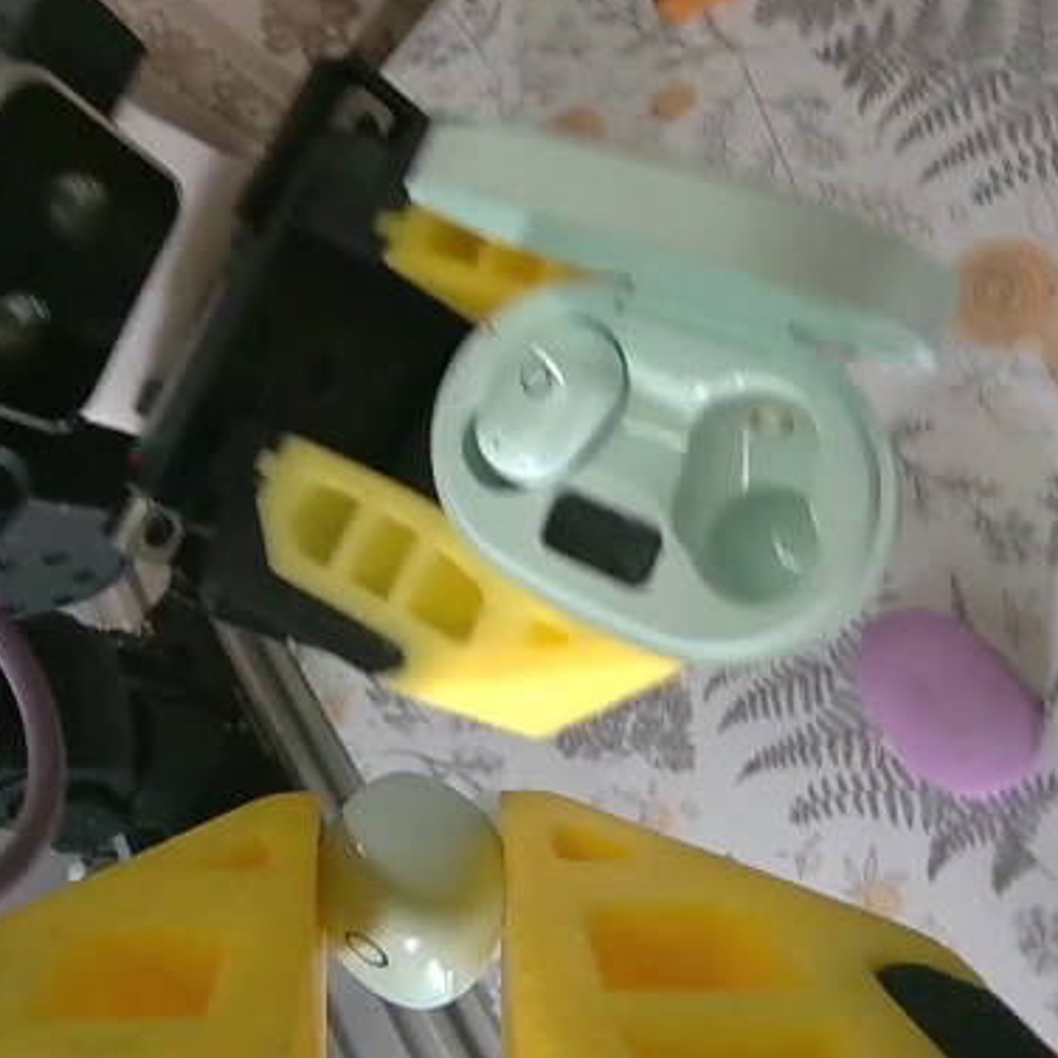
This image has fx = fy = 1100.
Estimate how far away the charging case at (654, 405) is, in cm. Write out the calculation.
Actual size ≈ 5.5 cm
Opposite edges: (458, 353), (895, 470)
Size in the image = √((895 − 458)² + (470 − 353)²) = 452 px
Depth = focal length × actual size ÷ size in the image = 1100 × 5.5 ÷ 452 = 13.4 cm
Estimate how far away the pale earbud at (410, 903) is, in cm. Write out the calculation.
Actual size ≈ 1.8 cm
Opposite edges: (410, 775), (410, 1005)
Size in the image = 1005 − 775 = 230 px
Depth = focal length × actual size ÷ size in the image = 1100 × 1.8 ÷ 230 = 8.6 cm
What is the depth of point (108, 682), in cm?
46.9
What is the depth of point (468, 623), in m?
0.151
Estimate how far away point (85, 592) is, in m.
0.303
